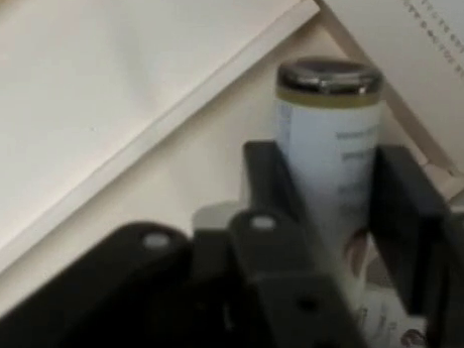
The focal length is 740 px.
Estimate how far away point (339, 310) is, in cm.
9.7
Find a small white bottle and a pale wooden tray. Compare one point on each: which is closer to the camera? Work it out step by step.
Small white bottle: pixel (330, 125), depth ≈ 15.8 cm
Pale wooden tray: pixel (20, 118), depth ≈ 30.4 cm
Compare the depths: 15.8 < 30.4
Closer: small white bottle
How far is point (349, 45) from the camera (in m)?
0.295
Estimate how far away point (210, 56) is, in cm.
30.4
